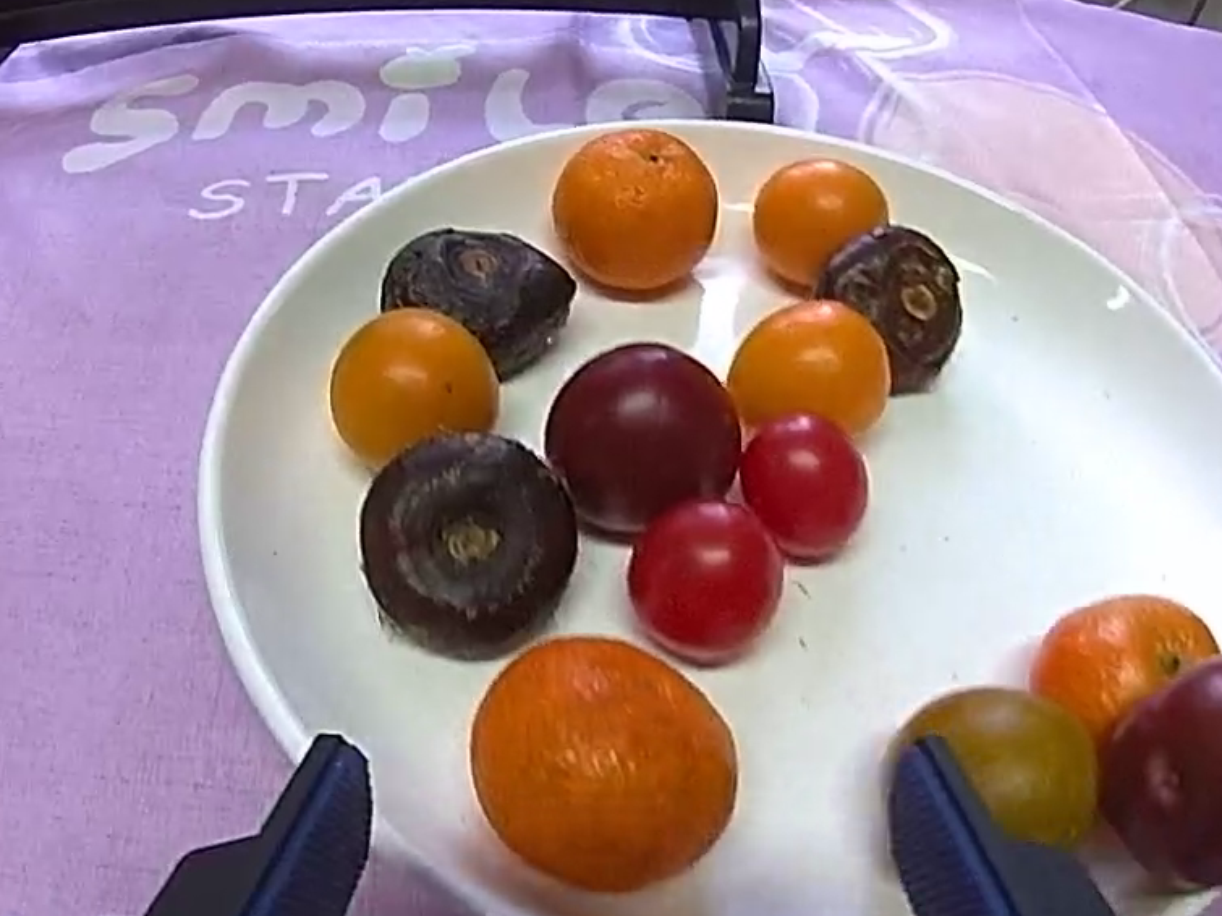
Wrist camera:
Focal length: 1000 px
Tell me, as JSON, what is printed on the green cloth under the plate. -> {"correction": "The cloth is purple, not green", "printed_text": "It includes the word 'smile' in pale letters"}
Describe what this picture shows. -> A gripper reaches over a round white plate of orange, red, dark purple and dark brown fruit-like items, set on a light purple cloth with pale lettering.
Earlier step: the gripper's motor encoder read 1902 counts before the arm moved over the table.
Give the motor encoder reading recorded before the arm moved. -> The motor encoder read 1902 counts.
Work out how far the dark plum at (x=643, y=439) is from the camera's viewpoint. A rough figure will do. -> 20 cm
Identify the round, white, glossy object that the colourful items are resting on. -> It is a plate.
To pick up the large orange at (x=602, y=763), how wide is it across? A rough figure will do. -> 4 cm
